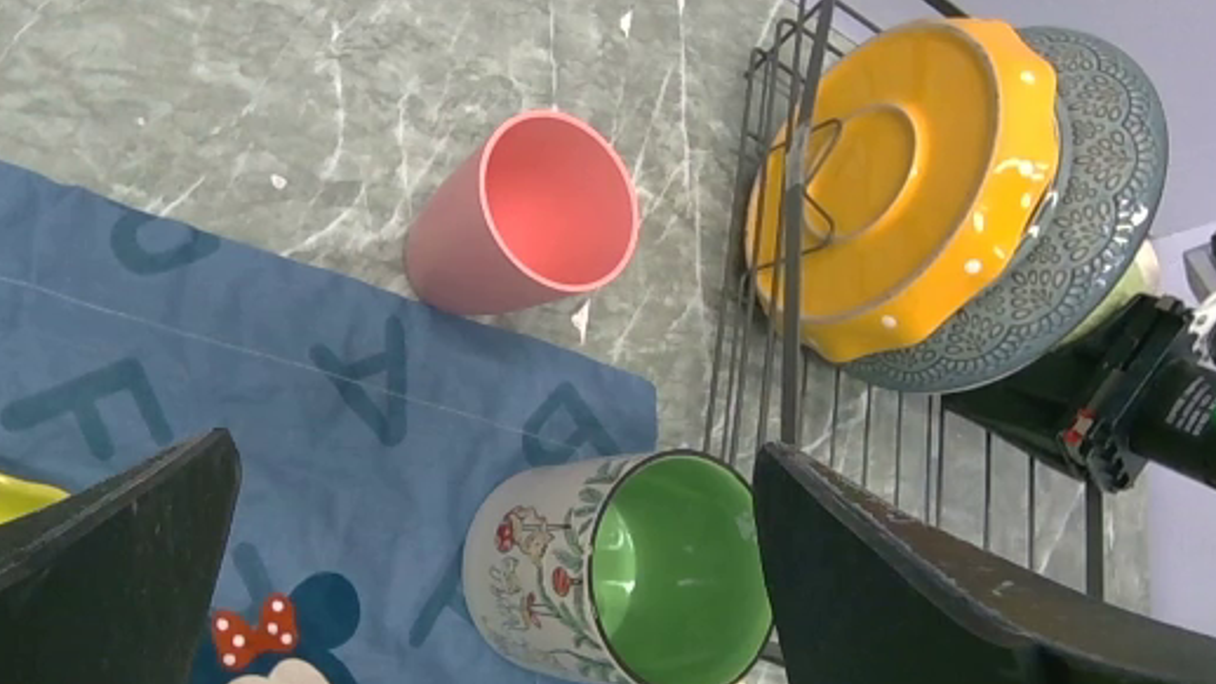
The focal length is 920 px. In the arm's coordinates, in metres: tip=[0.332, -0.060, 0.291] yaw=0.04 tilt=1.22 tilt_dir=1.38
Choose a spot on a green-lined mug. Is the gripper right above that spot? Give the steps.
Green-lined mug: at (612, 572)
Spot straight below the gripper: (156, 539)
Gap right in the picture ≈ 0.221 m
Gap up in the picture ≈ -0.006 m
Picture right, in the arm's axes = (cos(yaw), sin(yaw)) = (cos(0.04), sin(0.04)) = (0.999, 0.040)
Picture up, in the arm's axes = (-sin(yaw), cos(yaw)) = (-0.040, 0.999)
Move = gap right · picture right + gap up · picture up = 0.221 · (0.999, 0.040) + (-0.006) · (-0.040, 0.999) = (0.221, 0.003) m
Goal = tip + move = (0.332, -0.060) + (0.221, 0.003) = (0.553, -0.057) m
Length of the move = √(0.221² + 0.003²) = 0.221 m
Lined up (within 0.02 m)? 0.221 ≥ 0.02, so no
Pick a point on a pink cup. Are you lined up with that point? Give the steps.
Pink cup: at (528, 226)
Spot straight below the gripper: (156, 539)
Gap right in the picture ≈ 0.144 m
Gap up in the picture ≈ 0.153 m
Picture right, in the arm's axes = (cos(yaw), sin(yaw)) = (cos(0.04), sin(0.04)) = (0.999, 0.040)
Picture up, in the arm's axes = (-sin(yaw), cos(yaw)) = (-0.040, 0.999)
Move = gap right · picture right + gap up · picture up = 0.144 · (0.999, 0.040) + 0.153 · (-0.040, 0.999) = (0.138, 0.159) m
Goal = tip + move = (0.332, -0.060) + (0.138, 0.159) = (0.470, 0.099) m
Length of the move = √(0.138² + 0.159²) = 0.211 m
Lined up (within 0.02 m)? 0.211 ≥ 0.02, so no
